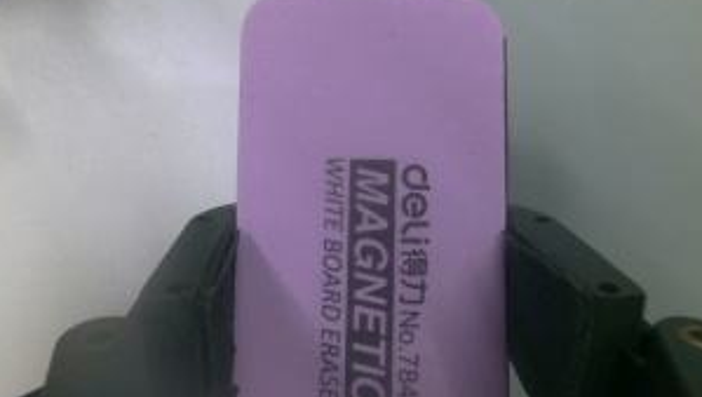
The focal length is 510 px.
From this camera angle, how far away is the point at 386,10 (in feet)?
0.280

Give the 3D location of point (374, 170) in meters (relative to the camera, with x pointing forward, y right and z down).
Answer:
(0.082, 0.004, -0.004)

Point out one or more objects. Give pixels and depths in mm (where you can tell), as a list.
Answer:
- eraser (374, 245): 81 mm
- board (670, 106)

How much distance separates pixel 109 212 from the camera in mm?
205

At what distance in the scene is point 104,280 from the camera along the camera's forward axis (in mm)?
188

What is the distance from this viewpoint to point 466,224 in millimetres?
82

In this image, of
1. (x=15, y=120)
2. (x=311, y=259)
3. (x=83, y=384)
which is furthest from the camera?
(x=15, y=120)

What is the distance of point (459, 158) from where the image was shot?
83mm

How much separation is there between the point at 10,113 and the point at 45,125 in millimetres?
19

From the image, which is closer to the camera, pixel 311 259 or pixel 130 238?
pixel 311 259

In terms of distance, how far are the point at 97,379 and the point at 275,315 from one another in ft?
0.097

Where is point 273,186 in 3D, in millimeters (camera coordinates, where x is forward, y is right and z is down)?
(82, -13, -2)

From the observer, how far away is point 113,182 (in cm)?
21.3

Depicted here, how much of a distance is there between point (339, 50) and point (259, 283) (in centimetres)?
4.0

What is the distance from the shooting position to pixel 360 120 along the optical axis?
0.083 meters

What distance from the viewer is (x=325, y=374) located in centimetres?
7.8

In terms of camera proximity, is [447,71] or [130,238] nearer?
[447,71]
